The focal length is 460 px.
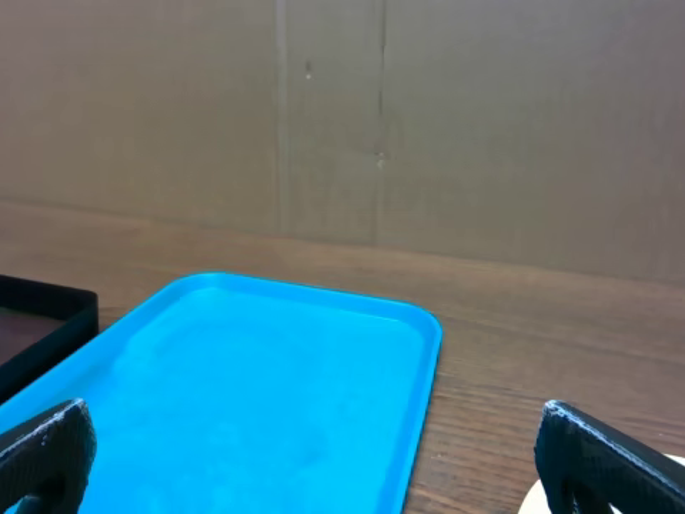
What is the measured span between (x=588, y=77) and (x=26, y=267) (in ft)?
2.35

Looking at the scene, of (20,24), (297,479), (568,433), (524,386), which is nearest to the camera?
(568,433)

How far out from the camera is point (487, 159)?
565 mm

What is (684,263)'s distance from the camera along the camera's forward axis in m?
0.54

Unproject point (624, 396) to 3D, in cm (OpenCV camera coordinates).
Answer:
(22.1, 11.0, 37.7)

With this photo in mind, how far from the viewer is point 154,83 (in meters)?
0.67

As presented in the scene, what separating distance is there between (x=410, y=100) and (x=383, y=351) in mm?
315

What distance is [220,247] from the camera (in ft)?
2.13

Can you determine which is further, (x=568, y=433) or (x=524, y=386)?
(x=524, y=386)

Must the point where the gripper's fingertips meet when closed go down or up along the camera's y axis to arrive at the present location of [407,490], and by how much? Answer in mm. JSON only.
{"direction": "down", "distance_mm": 112}

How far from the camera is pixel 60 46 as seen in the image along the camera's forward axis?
700 mm

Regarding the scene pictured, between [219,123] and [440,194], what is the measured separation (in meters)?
0.33

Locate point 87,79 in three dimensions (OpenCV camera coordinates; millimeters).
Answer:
(-405, -283, 705)

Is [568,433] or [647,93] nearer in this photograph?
[568,433]

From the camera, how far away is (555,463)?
3.55 inches

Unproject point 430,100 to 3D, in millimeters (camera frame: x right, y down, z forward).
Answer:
(104, -187, 560)

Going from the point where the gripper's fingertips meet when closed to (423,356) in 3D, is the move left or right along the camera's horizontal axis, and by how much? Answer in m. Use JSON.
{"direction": "right", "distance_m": 0.077}

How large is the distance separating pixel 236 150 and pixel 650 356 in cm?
54.9

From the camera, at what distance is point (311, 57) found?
0.58 m

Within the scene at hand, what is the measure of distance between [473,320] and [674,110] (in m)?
0.30

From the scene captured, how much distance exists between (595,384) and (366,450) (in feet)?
0.67

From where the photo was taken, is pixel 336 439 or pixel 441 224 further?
pixel 441 224

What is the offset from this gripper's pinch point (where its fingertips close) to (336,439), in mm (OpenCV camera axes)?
(1, 94, 233)

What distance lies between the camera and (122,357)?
410mm

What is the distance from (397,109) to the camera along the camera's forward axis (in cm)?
57.6

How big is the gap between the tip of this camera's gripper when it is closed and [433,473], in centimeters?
24.5

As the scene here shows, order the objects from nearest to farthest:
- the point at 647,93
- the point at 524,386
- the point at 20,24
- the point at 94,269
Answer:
1. the point at 524,386
2. the point at 647,93
3. the point at 94,269
4. the point at 20,24
